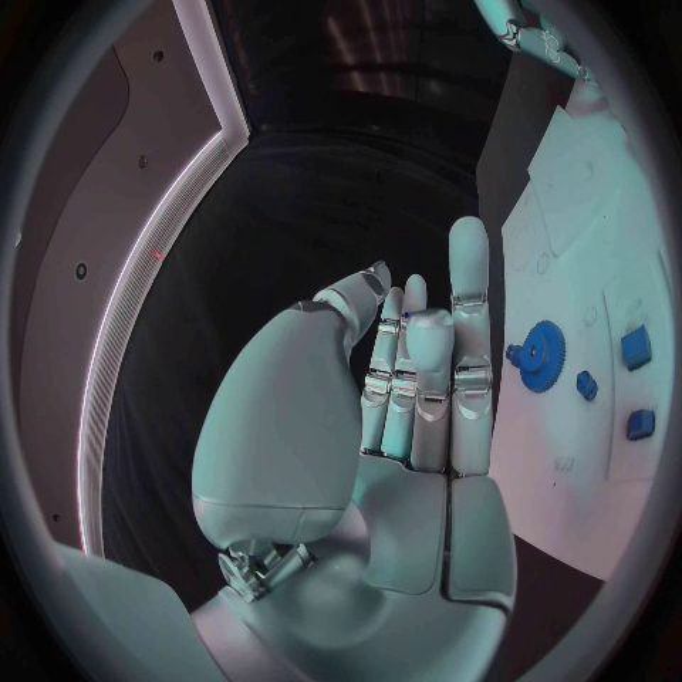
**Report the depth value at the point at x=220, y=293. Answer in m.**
about 0.699 meters

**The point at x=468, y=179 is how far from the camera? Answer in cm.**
about 70.8 centimeters

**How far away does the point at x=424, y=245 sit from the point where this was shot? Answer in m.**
about 0.632 meters

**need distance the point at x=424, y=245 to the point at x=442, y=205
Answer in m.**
about 0.219 meters

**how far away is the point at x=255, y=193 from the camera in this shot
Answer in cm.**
about 82.6 centimeters

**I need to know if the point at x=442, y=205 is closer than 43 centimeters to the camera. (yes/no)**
no

